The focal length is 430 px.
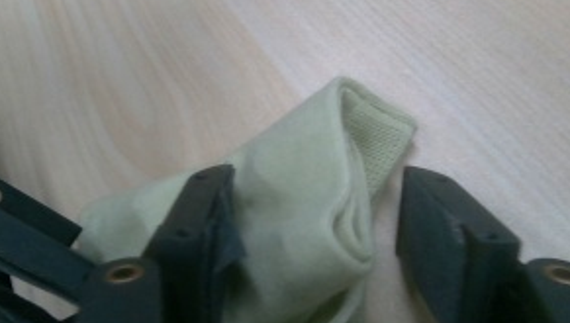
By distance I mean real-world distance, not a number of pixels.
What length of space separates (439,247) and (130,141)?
0.359 feet

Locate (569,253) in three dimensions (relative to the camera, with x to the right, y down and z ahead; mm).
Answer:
(68, 22, 102)

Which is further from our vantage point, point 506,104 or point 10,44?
point 10,44

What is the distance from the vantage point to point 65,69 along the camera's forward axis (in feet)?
0.55

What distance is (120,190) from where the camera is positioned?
13.9cm

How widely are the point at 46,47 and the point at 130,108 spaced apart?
0.06 meters

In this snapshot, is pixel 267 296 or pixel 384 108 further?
pixel 384 108

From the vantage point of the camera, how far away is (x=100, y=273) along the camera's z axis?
0.06 metres

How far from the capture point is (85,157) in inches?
5.81

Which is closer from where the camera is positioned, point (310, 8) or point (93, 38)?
point (310, 8)

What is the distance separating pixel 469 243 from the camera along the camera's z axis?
0.222 feet

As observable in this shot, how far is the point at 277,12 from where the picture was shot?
0.15 meters

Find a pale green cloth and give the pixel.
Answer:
[294, 222]

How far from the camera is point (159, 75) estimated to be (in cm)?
15.5

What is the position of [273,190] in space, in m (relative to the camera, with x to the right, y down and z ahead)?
(-0.003, 0.006, 0.091)

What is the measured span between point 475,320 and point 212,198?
49 mm

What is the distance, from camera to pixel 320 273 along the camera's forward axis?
3.03 inches
